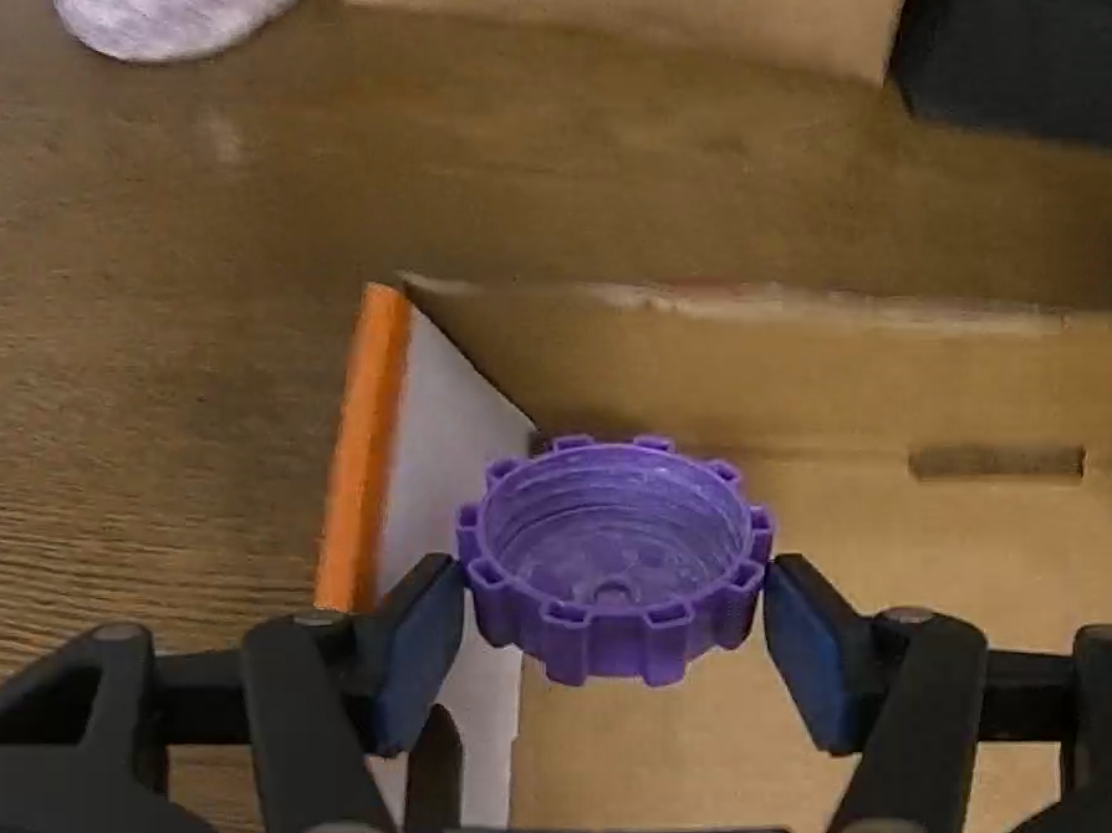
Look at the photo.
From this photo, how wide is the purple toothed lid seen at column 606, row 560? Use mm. That'd be about 48 mm.
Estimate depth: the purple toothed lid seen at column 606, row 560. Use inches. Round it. It's 6 in away.
